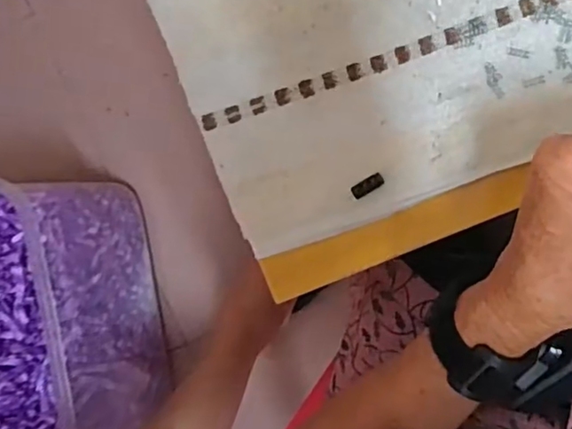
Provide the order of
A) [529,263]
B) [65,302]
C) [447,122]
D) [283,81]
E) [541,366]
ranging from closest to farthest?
[529,263] → [541,366] → [447,122] → [283,81] → [65,302]

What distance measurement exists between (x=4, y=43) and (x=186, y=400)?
66.7 centimetres

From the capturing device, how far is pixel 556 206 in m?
0.233

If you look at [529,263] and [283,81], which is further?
[283,81]

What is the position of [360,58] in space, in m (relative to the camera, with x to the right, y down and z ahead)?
(0.049, -0.101, 0.376)

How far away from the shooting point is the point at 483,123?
350mm

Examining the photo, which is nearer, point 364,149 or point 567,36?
point 567,36

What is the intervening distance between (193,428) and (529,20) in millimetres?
606

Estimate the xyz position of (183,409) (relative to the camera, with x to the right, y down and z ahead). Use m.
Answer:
(-0.103, 0.217, 0.752)

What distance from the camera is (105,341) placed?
0.938 meters

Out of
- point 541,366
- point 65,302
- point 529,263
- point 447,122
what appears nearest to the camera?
point 529,263

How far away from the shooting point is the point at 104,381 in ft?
3.146

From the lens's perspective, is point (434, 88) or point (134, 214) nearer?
point (434, 88)

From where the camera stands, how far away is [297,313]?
0.932 meters

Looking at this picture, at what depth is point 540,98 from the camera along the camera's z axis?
13.19 inches

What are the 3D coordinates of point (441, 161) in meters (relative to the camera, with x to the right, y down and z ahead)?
(0.099, -0.033, 0.364)

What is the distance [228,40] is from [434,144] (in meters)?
0.156

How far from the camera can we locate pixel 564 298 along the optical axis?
23.9 centimetres

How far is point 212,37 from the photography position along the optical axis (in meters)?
0.414

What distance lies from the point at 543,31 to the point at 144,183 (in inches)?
32.03

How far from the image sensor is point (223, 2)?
40.7 centimetres

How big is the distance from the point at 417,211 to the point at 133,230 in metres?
0.682

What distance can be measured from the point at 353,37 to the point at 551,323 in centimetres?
22.0
